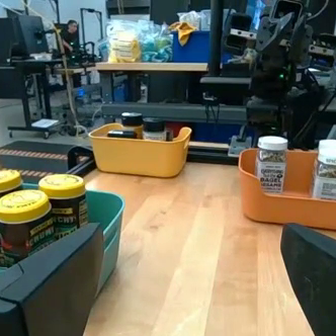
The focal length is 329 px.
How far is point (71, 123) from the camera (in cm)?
414.6
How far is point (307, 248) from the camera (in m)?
0.09
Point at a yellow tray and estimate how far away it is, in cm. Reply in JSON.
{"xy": [139, 152], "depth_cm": 65.8}
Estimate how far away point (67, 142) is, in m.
3.81
